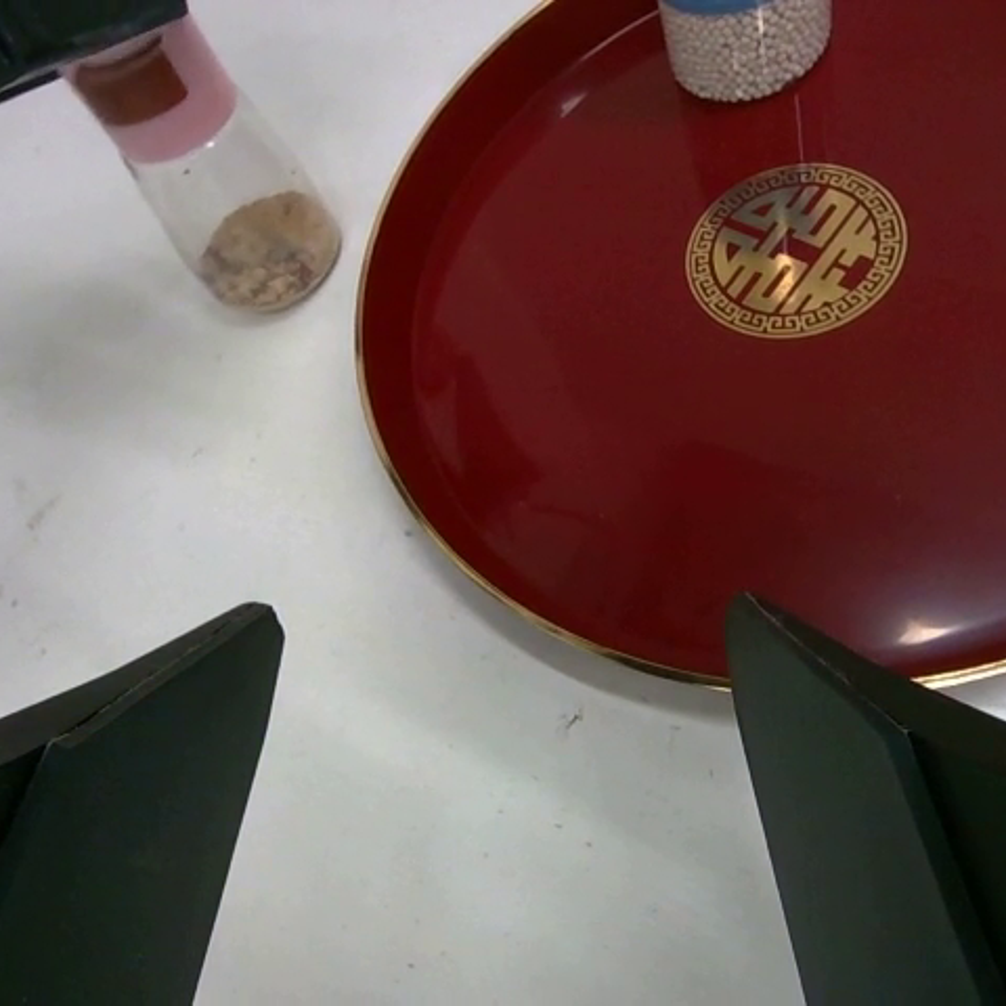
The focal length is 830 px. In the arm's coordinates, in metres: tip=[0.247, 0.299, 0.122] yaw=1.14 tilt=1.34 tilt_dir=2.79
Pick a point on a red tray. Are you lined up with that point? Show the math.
Red tray: pixel (931, 451)
Spot straight below the gripper: (637, 725)
Offset right in the image ≈ 0.091 m
Offset up in the image ≈ 0.067 m
Image right, in the arm's axes = (cos(yaw), sin(yaw)) = (cos(1.14), sin(1.14)) = (0.418, 0.909)
Image up, in the arm's axes = (-sin(yaw), cos(yaw)) = (-0.909, 0.418)
Move = offset right × image right + offset up × image up = 0.091 × (0.418, 0.909) + 0.067 × (-0.909, 0.418) = (-0.023, 0.111) m
New position = tip + move = (0.247, 0.299) + (-0.023, 0.111) = (0.224, 0.410) m
Distance to move = √((-0.023)² + 0.111²) = 0.113 m
Lined up (within 0.02 m)? 0.113 ≥ 0.02, so no
